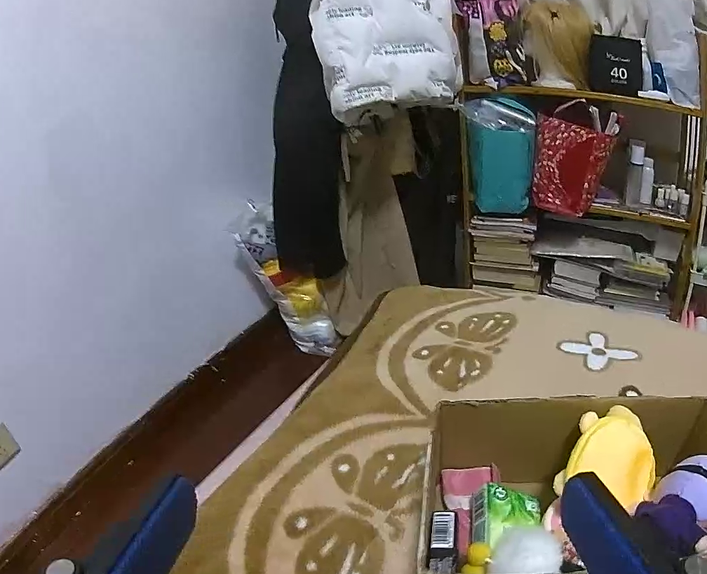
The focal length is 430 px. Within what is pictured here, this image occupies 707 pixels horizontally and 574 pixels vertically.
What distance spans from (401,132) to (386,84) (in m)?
0.34

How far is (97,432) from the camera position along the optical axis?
0.92 meters

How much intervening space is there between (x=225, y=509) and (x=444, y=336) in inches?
14.62

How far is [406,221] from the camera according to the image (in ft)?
4.04

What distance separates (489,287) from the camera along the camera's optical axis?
126.0 centimetres

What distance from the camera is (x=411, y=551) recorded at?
302 millimetres

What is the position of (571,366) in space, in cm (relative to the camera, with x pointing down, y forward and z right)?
(9.2, 48.0, 26.8)

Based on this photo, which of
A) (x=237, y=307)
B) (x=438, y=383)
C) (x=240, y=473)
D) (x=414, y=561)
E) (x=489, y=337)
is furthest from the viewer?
(x=237, y=307)

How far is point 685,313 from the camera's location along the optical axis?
97.8cm

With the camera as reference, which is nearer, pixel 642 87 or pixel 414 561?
pixel 414 561

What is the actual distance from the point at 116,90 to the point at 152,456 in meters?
0.95

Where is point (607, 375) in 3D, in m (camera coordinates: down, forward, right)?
(0.099, 0.453, 0.308)

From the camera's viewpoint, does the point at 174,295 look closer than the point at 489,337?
No

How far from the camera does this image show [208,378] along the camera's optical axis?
1.22 m

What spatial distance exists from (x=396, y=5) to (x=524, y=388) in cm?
81.8

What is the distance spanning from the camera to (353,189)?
1150 millimetres

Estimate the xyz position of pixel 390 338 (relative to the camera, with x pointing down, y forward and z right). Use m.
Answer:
(0.074, 0.620, 0.053)

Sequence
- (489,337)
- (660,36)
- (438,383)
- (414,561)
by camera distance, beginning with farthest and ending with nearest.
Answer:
(660,36)
(489,337)
(438,383)
(414,561)

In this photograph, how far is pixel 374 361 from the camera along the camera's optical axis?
0.57 m

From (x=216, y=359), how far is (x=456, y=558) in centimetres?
111.4

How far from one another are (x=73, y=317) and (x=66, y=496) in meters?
0.44

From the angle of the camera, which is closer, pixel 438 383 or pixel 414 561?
pixel 414 561

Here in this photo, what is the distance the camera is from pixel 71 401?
85.2cm
